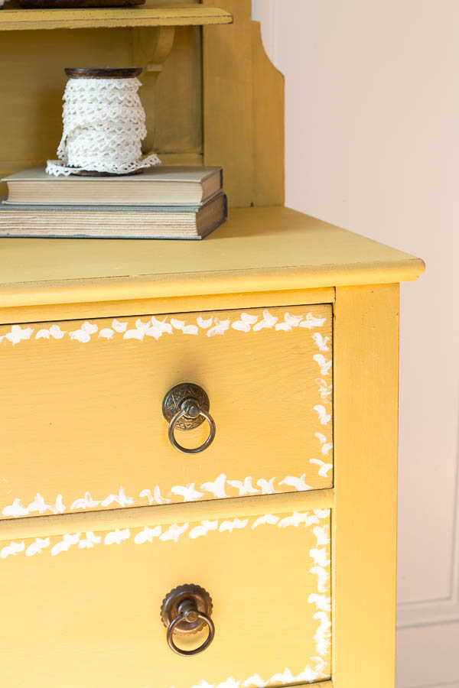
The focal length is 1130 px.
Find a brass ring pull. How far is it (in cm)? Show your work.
Location: (187, 414)
Endpoints: (182, 384), (195, 453)
Apparent size = sqrt((195 - 182)^2 + (453 - 384)^2) = 70 px
Physical size ≈ 6.2 cm
Distance from the camera = focal length * physical size / apparent size = 1130 * 6.2 / 70 = 100.1 cm
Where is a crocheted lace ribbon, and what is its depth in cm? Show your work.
Location: (102, 128)
Endpoints: (90, 171), (115, 79)
Apparent size = sqrt((115 - 90)^2 + (171 - 79)^2) = 95 px
Physical size ≈ 9.7 cm
Distance from the camera = focal length * physical size / apparent size = 1130 * 9.7 / 95 = 115.4 cm
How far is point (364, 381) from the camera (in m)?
1.03
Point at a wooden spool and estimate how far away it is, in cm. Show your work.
Location: (103, 76)
Endpoints: (102, 67), (105, 176)
Apparent size = sqrt((105 - 102)^2 + (176 - 67)^2) = 109 px
Physical size ≈ 11.0 cm
Distance from the camera = focal length * physical size / apparent size = 1130 * 11.0 / 109 = 114.0 cm
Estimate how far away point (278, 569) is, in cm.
104.9
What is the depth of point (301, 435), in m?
1.03
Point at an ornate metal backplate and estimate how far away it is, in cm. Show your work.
Location: (180, 597)
Endpoints: (164, 624), (206, 591)
Apparent size = sqrt((206 - 164)^2 + (624 - 591)^2) = 53 px
Physical size ≈ 5.0 cm
Distance from the camera = focal length * physical size / apparent size = 1130 * 5.0 / 53 = 106.6 cm
